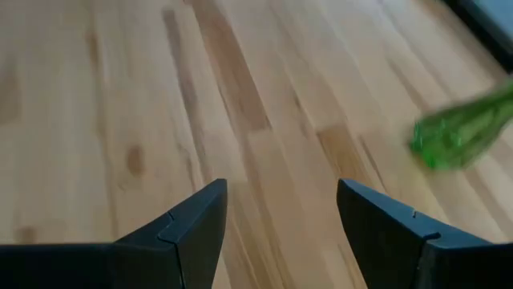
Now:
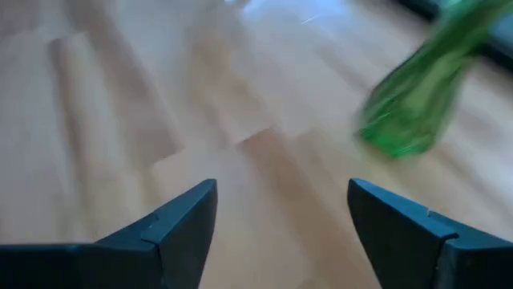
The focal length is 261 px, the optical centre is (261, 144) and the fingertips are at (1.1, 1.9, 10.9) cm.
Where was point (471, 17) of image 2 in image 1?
out of view
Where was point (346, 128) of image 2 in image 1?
[400, 138]
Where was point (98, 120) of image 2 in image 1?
[206, 90]
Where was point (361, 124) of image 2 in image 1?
[413, 137]
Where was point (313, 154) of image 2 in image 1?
[369, 156]
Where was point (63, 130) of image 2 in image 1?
[179, 92]
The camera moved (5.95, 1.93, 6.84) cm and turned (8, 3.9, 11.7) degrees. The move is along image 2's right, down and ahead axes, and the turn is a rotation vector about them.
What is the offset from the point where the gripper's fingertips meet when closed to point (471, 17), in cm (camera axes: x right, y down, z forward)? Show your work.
Match in image 1: out of view, so can't triangulate
Estimated depth ≈ 13.9 cm
Right of the camera ≈ 11.3 cm
Down from the camera ≈ -6.9 cm
From the fingertips = (right, down, depth) − fingertips = (11.3, -6.9, 13.9) − (1.1, 1.9, 10.9) = (10.2, -8.8, 3.0) cm
Between the fingers? no
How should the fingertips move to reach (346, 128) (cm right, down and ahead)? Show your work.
Match in image 1: (400, 138)
Lens distortion: small
With the camera's turn undone = (400, 138) rotated by (-8, -3.9, -11.7) degrees = (378, 148)
Disparity in x = 378 − 346 = 32 px
Pixels from centre = 378 − 261 = 117 px
Depth = (focal length × move right − pixels from centre × move ahead) ÷ disparity = (261 × 5.95 − 117 × 6.84) ÷ 32 = (1552.95 − 800.28) ÷ 32 = 752.67 ÷ 32 = 23.5 cm
Right of the camera = (x − centre x) × depth ÷ focal length = (346 − 261) × 23.5 ÷ 261 = 7.7 cm
Down from the camera = (y − centre y) × depth ÷ focal length = (128 − 144) × 23.5 ÷ 261 = -1.4 cm
From the fingertips = (right, down, depth) − fingertips = (7.7, -1.4, 23.5) − (1.1, 1.9, 10.9) = (6.6, -3.3, 12.6) cm
Between the fingers? no
